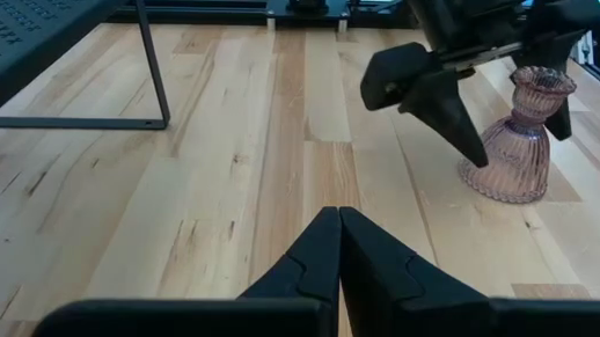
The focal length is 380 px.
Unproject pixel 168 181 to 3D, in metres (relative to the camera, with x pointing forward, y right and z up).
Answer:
(0.316, -0.110, -0.011)

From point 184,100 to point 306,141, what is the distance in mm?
155

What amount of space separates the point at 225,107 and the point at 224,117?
0.022 metres

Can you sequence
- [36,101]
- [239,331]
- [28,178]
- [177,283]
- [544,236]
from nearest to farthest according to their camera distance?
[239,331], [177,283], [544,236], [28,178], [36,101]

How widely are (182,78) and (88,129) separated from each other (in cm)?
13.1

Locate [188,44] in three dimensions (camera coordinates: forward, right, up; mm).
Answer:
(542, -162, 180)

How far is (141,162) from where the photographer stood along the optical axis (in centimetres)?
33.5

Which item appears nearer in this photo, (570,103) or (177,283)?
(177,283)

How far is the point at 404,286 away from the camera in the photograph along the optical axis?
0.062m

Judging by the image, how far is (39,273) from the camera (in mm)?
246

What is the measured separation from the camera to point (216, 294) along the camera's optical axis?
0.236m

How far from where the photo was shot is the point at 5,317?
22.3cm

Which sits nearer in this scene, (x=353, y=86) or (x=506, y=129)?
(x=506, y=129)

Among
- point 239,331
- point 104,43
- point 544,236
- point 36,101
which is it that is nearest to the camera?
point 239,331

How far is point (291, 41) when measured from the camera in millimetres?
554

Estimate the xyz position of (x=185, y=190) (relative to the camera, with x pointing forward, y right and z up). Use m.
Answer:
(0.308, -0.093, -0.018)

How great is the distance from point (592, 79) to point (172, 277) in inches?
21.53

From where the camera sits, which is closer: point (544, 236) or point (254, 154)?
point (544, 236)

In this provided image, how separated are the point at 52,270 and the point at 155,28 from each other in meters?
0.453

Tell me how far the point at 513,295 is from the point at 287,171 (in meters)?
0.190

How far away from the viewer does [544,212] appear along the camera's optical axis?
293 mm

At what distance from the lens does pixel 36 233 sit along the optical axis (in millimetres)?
272

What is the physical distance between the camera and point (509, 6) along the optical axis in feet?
0.828
